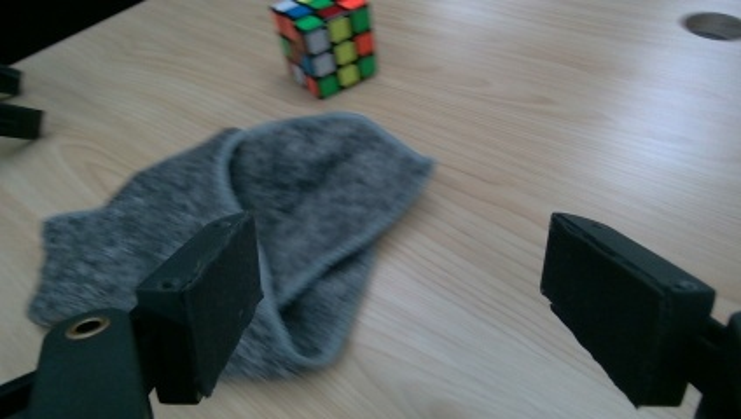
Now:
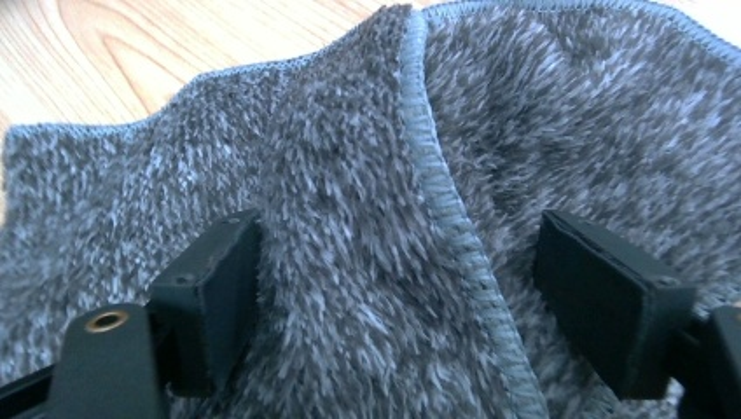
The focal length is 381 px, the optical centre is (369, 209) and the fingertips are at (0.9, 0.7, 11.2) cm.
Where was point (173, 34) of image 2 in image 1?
[127, 157]
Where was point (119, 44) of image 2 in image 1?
[97, 167]
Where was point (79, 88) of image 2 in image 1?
[75, 193]
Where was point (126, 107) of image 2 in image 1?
[101, 199]
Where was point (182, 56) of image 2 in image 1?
[132, 168]
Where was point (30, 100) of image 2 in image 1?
[46, 203]
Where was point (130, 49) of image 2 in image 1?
[103, 169]
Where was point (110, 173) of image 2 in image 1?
[94, 233]
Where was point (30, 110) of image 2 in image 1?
[46, 208]
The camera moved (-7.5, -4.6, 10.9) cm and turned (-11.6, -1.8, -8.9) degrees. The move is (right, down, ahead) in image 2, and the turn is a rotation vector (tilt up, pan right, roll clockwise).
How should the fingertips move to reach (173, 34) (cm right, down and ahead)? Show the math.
Same point in image 1: (127, 157)
Lens distortion: small, but there's too little parallax to triangulate reliably
Depth ≈ 15.6 cm
Right of the camera ≈ -8.1 cm
Down from the camera ≈ -7.3 cm
Offset = (right, down, depth) − fingertips = (-8.1, -7.3, 15.6) − (0.9, 0.7, 11.2) = (-9.0, -8.0, 4.4) cm
Is that point where the fingertips would close? no
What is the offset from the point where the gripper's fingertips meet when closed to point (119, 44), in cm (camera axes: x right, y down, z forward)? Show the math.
Same point in image 1: (97, 167)
Lens distortion: small
Corrected for the turn = (97, 167) rotated by (11.6, 1.8, 8.9) degrees = (116, 45)
Shift in x = 116 − 119 = -3 px, too small to triangulate
Depth ≈ 15.5 cm
Right of the camera ≈ -10.3 cm
Down from the camera ≈ -6.8 cm
Offset = (right, down, depth) − fingertips = (-10.3, -6.8, 15.5) − (0.9, 0.7, 11.2) = (-11.2, -7.5, 4.3) cm
Is that point where the fingertips would close? no
